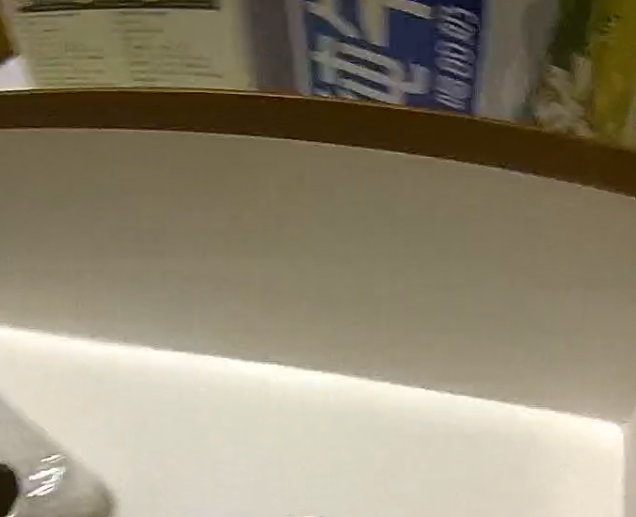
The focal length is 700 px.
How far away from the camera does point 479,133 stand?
0.530 feet

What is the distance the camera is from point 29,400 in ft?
0.803

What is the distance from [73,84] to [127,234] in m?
0.184

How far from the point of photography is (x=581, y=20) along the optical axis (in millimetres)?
216

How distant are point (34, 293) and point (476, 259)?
0.517 feet

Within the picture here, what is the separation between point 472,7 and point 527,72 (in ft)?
0.100

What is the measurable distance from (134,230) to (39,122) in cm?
4.6

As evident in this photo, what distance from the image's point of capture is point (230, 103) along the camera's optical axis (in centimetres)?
17.1

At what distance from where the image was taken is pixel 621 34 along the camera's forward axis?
210mm

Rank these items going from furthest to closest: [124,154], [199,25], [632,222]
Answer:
1. [199,25]
2. [124,154]
3. [632,222]

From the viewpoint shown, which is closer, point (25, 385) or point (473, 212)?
point (473, 212)

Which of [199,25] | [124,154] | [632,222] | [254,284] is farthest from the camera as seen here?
[199,25]

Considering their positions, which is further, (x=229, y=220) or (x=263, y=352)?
(x=263, y=352)

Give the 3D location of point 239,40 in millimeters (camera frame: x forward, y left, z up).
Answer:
(319, 35, 104)

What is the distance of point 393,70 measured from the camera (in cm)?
28.3

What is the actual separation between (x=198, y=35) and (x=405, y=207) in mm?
184

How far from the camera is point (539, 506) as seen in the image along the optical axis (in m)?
0.213

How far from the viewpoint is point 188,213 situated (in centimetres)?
20.0

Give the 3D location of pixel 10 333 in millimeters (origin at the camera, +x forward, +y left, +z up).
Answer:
(266, 125, -27)

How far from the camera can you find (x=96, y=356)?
10.09 inches

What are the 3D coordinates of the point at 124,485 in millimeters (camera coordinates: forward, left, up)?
(222, 65, -76)

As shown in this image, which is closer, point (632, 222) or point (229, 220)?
point (632, 222)
